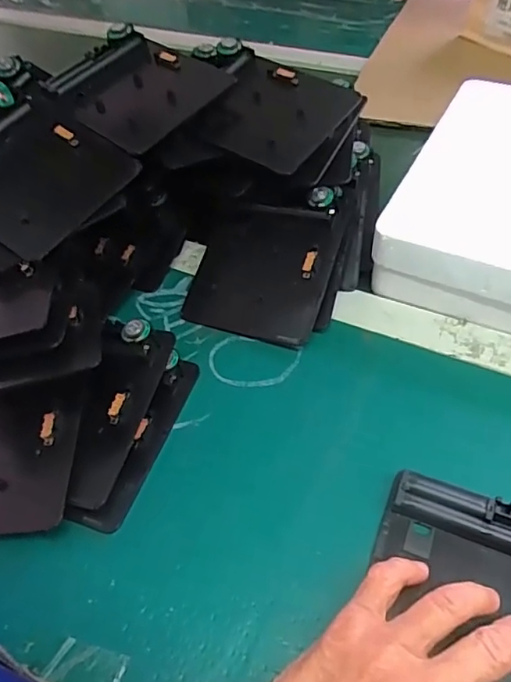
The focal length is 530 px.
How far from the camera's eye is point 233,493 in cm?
33.1

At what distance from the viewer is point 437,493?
30.7cm

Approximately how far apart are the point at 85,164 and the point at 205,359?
16.9 centimetres

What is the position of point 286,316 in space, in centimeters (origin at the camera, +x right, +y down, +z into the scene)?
(2.4, -1.9, 41.2)

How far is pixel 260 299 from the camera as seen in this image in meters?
0.423

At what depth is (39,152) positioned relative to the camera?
39.3 cm

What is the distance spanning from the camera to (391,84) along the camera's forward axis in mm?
694

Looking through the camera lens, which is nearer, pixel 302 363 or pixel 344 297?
pixel 302 363

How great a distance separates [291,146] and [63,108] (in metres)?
0.188

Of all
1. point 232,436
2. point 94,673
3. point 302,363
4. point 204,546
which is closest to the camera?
point 94,673

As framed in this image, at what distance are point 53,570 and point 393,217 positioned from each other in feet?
1.105

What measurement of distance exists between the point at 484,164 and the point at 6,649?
0.498 meters

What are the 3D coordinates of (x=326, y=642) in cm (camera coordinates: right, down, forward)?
(3.2, 13.8, 24.1)

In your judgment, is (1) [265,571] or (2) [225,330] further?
(2) [225,330]

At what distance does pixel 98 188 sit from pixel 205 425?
18.8 centimetres

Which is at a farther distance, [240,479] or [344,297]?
[344,297]

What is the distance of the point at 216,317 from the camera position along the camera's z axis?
42.6 centimetres

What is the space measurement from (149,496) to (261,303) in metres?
0.171

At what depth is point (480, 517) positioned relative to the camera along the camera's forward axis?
297 millimetres

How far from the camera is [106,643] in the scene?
281mm

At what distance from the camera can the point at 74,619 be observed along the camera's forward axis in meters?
0.289

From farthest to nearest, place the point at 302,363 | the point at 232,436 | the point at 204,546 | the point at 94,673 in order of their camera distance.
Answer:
the point at 302,363 > the point at 232,436 > the point at 204,546 > the point at 94,673

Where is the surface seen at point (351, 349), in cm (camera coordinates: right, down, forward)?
(7.3, 0.6, 39.7)
